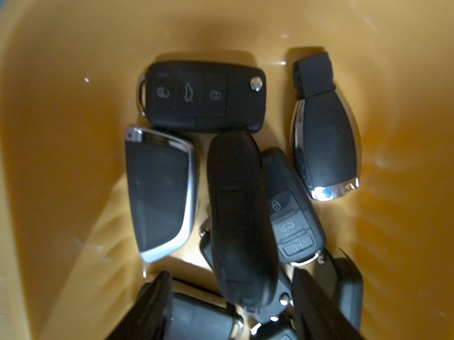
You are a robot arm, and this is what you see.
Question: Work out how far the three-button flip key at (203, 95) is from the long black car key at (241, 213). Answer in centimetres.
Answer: Approx. 6 centimetres

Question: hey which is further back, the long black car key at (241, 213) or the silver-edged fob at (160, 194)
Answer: The silver-edged fob

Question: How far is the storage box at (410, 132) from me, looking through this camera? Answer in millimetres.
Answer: Approx. 100 millimetres

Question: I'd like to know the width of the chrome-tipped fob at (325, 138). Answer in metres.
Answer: Approx. 0.03 metres

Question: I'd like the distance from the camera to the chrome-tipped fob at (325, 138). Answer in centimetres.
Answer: Approx. 12 centimetres

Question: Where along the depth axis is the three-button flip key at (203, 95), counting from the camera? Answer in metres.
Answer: Approx. 0.11 metres

